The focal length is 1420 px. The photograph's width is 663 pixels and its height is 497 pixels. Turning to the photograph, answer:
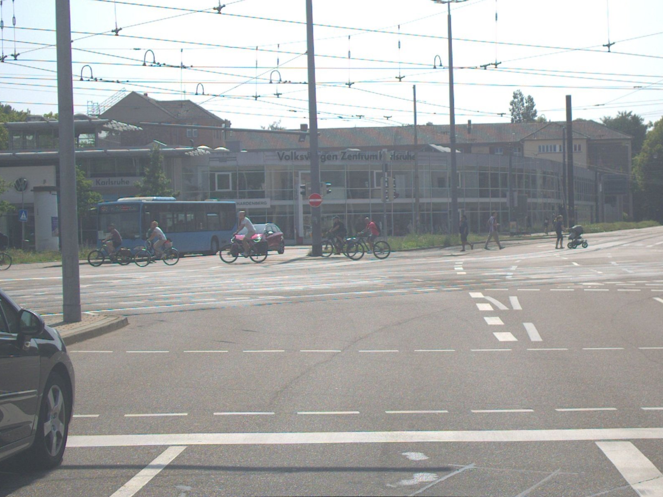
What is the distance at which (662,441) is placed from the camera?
32.8ft

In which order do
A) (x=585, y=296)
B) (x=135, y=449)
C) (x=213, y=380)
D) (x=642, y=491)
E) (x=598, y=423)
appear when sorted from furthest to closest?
1. (x=585, y=296)
2. (x=213, y=380)
3. (x=598, y=423)
4. (x=135, y=449)
5. (x=642, y=491)

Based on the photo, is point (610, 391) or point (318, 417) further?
point (610, 391)

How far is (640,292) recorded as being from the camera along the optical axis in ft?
94.1

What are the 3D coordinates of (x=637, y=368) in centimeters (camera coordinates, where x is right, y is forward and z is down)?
(328, 1522, 128)

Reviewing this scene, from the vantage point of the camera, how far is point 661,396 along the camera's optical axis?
1261 centimetres

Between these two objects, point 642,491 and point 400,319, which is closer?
point 642,491

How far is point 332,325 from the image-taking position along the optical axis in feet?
70.2

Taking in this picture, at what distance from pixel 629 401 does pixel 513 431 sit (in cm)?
206

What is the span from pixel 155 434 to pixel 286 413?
1.45 m

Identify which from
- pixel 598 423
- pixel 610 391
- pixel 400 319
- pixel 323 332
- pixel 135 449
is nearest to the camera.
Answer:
pixel 135 449

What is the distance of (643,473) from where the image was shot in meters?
8.74

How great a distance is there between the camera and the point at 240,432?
1052 centimetres

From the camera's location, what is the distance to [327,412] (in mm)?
11630

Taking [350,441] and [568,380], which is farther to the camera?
[568,380]

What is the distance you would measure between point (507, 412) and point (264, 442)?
2471mm

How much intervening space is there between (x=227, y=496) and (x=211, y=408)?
381cm

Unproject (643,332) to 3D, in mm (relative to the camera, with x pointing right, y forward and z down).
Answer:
(4395, 19964, 1176)

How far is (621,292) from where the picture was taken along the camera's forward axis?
28.6 m

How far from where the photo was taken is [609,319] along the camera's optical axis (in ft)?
74.4

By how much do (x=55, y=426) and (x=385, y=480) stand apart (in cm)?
204

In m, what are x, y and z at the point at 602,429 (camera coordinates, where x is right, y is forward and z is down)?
(2.04, 10.65, 1.35)

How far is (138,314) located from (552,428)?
45.9ft
